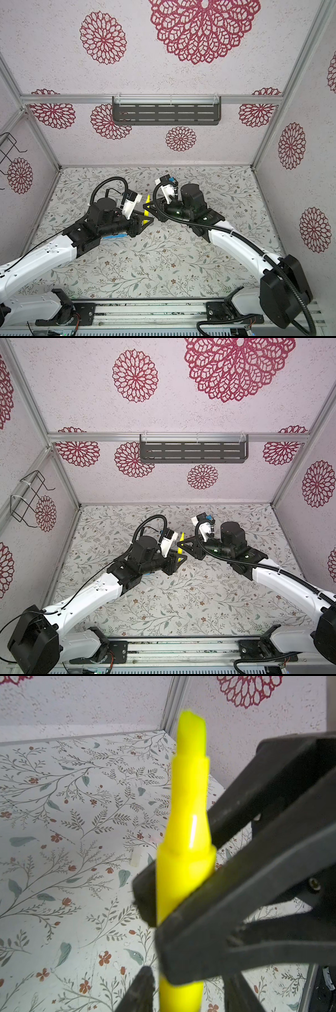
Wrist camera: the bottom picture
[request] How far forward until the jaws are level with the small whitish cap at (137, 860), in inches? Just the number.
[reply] 11.0
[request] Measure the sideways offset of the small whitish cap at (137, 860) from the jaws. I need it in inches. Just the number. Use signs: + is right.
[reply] -3.8
